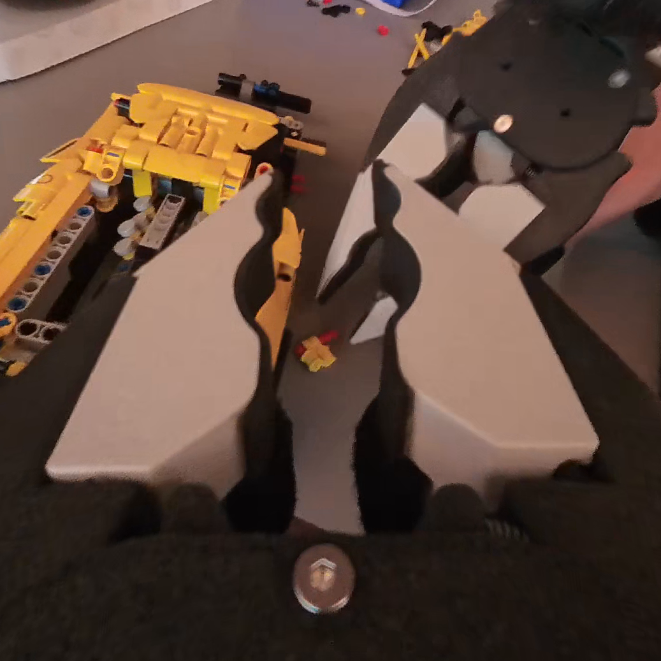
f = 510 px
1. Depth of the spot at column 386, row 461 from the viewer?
About 23.1 cm
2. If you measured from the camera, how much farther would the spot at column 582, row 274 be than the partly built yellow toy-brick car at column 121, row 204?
About 9.4 cm
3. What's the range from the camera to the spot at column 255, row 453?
About 8.0 cm
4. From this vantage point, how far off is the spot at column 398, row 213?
About 10.9 cm
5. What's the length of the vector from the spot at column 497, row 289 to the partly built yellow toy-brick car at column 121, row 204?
About 19.5 cm
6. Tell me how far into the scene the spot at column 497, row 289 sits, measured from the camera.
About 9.1 cm
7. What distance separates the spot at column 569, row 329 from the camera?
About 8.4 cm
